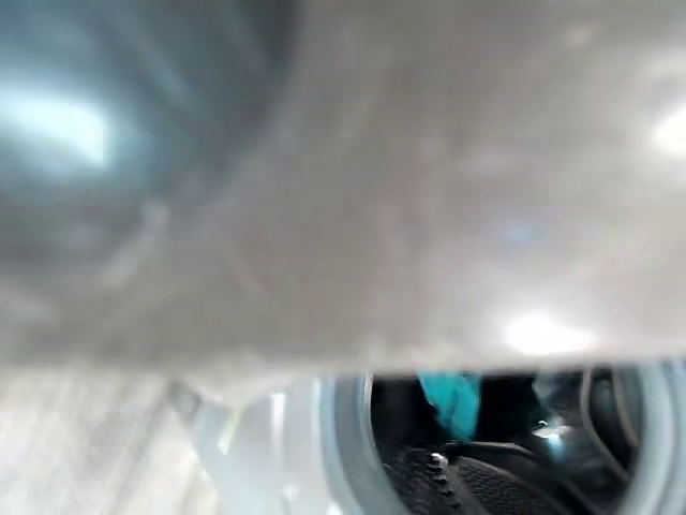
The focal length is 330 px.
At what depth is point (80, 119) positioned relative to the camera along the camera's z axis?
0.186 meters

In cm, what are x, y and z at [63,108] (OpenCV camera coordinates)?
(-15.6, -9.2, 18.2)

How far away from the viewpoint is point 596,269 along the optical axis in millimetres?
159

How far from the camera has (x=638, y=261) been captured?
0.152 m

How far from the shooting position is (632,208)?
151 mm

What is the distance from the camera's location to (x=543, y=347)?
0.538 feet

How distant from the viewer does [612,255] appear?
0.513 feet

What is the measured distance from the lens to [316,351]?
0.188 meters

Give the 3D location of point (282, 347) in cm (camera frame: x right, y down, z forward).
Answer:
(-3.9, 4.0, 19.1)

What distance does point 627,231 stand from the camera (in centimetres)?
15.3

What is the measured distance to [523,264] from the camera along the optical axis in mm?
170
